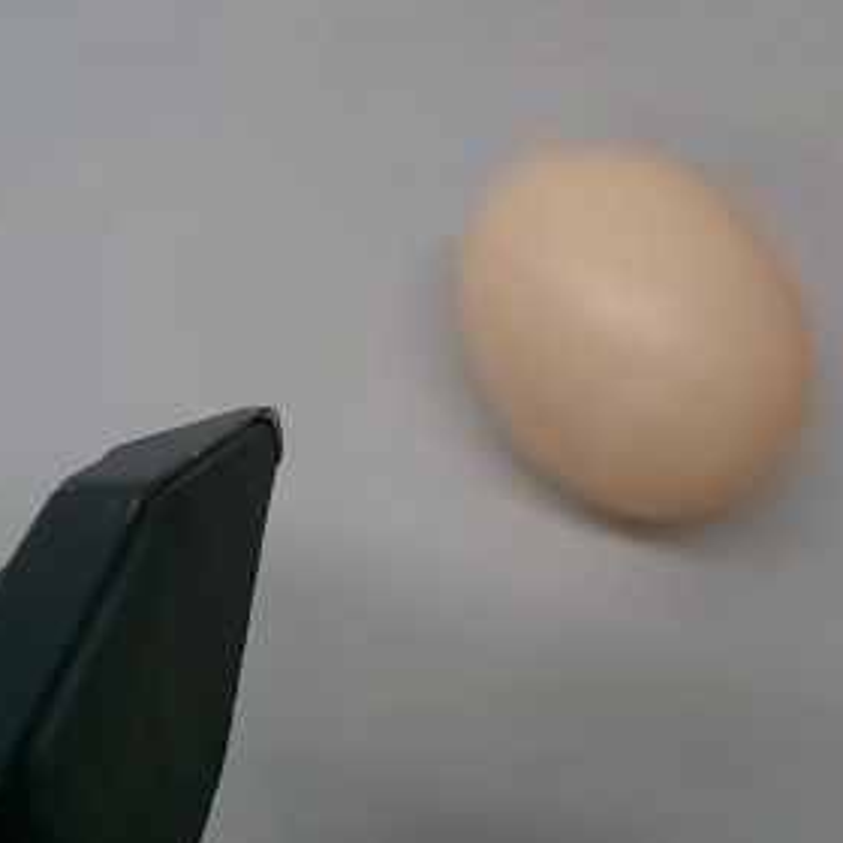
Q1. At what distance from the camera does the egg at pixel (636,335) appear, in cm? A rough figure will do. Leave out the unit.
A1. 13

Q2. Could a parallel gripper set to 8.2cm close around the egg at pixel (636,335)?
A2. yes

